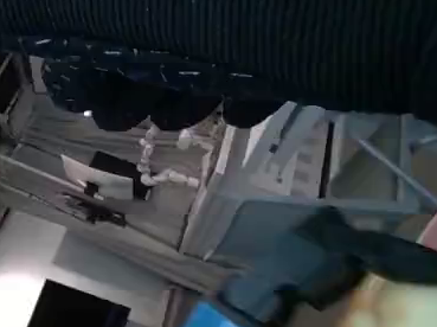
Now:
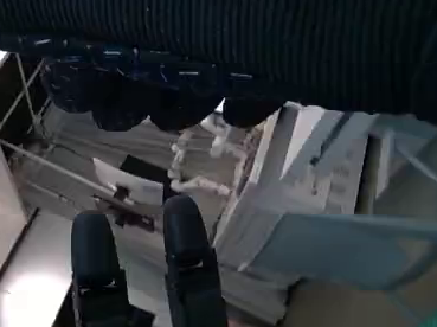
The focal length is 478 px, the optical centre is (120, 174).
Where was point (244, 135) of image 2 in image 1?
[211, 127]
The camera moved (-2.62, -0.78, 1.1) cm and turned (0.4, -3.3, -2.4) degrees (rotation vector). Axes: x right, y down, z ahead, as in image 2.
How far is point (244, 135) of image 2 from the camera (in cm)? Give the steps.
Same point in image 1: (211, 127)
Lens distortion: small
Without the rotation = (211, 127) rotated by (-0.4, 3.3, 2.4) degrees = (242, 134)
Disparity in x = 242 − 244 = -2 px, too small to triangulate
Estimated depth ≈ 384.0 cm
